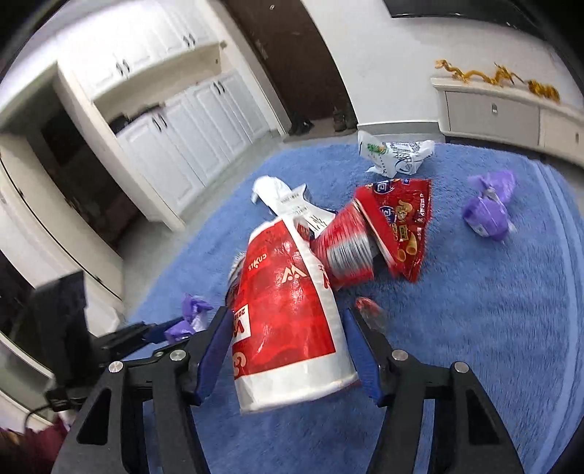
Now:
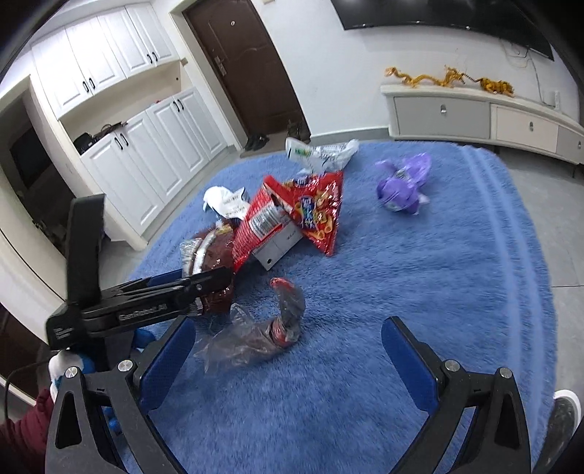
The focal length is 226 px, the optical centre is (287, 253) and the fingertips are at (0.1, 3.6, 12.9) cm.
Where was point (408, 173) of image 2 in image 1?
[495, 193]
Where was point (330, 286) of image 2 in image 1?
[410, 320]
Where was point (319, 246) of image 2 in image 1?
[401, 269]
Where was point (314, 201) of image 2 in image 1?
[395, 212]
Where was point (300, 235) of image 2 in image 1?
[376, 251]
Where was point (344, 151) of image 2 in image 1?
[419, 152]
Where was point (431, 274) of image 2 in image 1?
[512, 317]
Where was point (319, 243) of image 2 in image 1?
[401, 266]
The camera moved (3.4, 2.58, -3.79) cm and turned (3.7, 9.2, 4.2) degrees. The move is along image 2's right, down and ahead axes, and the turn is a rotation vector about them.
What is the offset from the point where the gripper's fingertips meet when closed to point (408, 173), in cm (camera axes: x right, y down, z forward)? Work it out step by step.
Match in image 1: (495, 193)
Lens distortion: too large to triangulate
Depth by eye ≈ 21.2 cm
Right of the camera ≈ 13.4 cm
Down from the camera ≈ -8.9 cm
From the fingertips = (right, down, depth) - fingertips = (13.4, -8.9, 21.2) - (0.1, 3.6, 12.9) = (13.3, -12.5, 8.3) cm
Would closing now pinch that exact spot? no
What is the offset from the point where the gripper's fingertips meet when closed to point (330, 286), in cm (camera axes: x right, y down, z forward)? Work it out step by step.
Match in image 1: (410, 320)
Lens distortion: too large to triangulate
Depth by eye ≈ 19.0 cm
Right of the camera = (x - centre x) * depth / focal length = (330 - 287) * 19.0 / 226 = 3.6 cm
Down from the camera = (y - centre y) * depth / focal length = (286 - 253) * 19.0 / 226 = 2.8 cm
From the fingertips = (right, down, depth) - fingertips = (3.6, 2.8, 19.0) - (0.1, 3.6, 12.9) = (3.5, -0.8, 6.1) cm
Would closing now pinch that exact spot? no
